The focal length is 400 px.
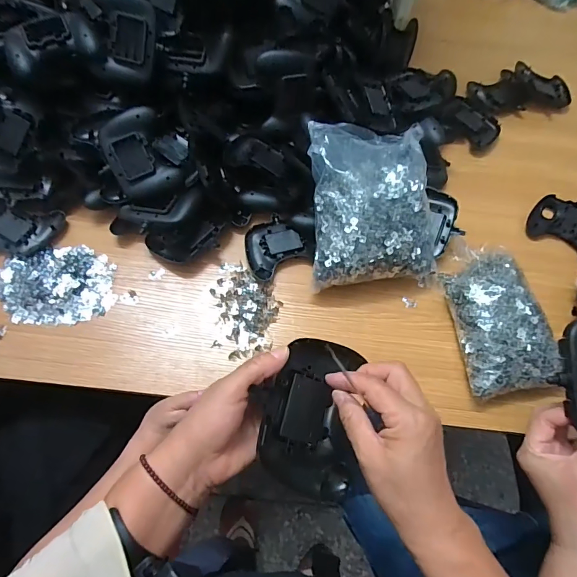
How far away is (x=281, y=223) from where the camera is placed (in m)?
0.63

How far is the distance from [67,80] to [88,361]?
41.1 cm

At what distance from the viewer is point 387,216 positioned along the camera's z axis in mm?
524

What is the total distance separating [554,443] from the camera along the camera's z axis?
41.2 centimetres

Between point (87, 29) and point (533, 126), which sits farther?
point (533, 126)

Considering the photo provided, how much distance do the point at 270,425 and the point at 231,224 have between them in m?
0.39

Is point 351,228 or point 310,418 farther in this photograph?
point 351,228

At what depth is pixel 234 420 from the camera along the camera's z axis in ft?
0.99

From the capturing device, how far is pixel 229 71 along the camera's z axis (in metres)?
0.62

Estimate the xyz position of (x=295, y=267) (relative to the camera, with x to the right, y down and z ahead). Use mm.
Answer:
(11, -32, 600)

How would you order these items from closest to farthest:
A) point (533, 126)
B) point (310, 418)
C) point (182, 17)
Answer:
point (310, 418)
point (182, 17)
point (533, 126)

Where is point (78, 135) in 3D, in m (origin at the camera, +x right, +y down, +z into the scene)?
(-0.308, -0.225, 0.583)

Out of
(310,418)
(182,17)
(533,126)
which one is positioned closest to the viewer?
(310,418)

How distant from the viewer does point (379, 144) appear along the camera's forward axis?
567mm

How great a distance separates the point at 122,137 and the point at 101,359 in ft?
1.04

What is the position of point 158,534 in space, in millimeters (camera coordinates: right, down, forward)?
(-92, 174, 281)

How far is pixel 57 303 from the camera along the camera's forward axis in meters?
0.57

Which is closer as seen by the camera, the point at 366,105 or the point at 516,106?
the point at 366,105

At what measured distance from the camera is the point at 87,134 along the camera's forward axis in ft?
1.93

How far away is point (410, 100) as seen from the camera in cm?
66.0

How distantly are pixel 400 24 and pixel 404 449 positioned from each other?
2.578ft

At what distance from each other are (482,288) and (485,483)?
94.0 centimetres

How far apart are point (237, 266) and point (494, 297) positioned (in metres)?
0.36
